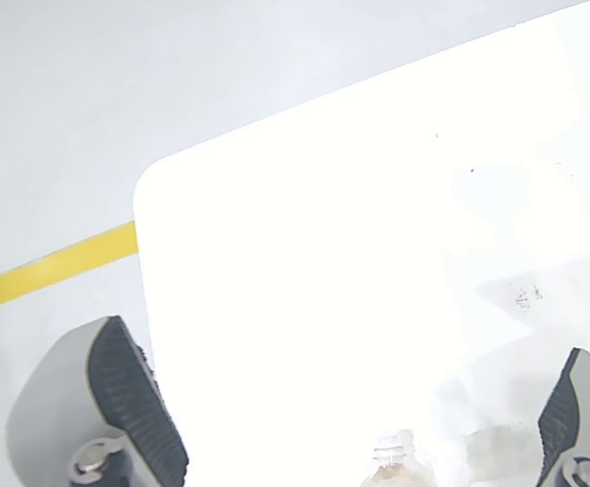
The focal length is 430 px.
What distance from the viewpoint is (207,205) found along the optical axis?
52.9 centimetres

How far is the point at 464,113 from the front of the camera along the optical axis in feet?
1.49

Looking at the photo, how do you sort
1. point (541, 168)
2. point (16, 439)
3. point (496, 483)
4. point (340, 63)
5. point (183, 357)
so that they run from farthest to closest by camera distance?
point (340, 63)
point (183, 357)
point (541, 168)
point (496, 483)
point (16, 439)

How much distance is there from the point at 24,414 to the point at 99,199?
1.43 meters

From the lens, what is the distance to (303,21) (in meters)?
1.34

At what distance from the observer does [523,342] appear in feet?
1.20

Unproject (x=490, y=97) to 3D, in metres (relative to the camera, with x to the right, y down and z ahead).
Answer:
(0.199, -0.150, 0.448)

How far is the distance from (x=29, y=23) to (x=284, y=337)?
1824 millimetres

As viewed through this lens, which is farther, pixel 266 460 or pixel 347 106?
pixel 347 106

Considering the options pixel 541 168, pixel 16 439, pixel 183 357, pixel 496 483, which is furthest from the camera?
pixel 183 357

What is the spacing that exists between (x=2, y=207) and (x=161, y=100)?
66.2 centimetres

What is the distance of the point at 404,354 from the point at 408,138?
22.7 cm

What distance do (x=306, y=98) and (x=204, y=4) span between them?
0.51m

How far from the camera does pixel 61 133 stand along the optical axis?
5.071ft

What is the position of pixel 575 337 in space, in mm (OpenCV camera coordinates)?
(254, 81, 351)

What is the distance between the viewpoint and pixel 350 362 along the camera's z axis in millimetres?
417

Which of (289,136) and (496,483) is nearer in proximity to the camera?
(496,483)

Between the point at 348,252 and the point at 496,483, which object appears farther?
the point at 348,252

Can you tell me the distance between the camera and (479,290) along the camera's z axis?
39.5cm

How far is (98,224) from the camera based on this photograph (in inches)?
54.79

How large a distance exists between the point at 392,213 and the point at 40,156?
1.46 m

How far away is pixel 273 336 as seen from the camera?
1.490 feet

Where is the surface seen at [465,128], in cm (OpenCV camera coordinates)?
(17.4, -11.8, 44.8)
